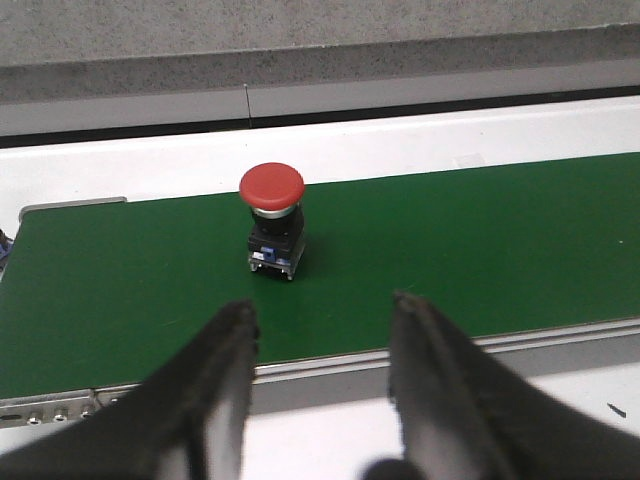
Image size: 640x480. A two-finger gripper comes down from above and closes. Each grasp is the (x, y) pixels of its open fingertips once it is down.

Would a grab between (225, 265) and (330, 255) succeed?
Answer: No

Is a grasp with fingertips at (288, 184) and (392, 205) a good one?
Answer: No

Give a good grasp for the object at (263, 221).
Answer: [[225, 221], [322, 212]]

